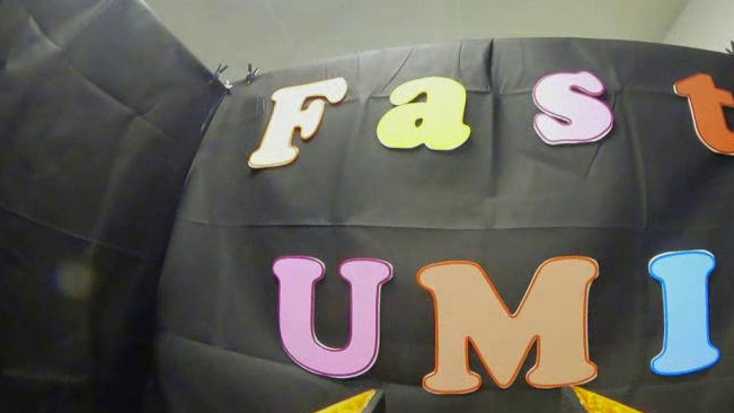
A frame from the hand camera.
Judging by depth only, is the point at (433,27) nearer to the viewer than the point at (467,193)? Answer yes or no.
No

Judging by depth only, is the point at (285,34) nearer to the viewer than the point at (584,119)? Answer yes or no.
No

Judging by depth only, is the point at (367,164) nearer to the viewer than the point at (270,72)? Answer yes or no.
Yes

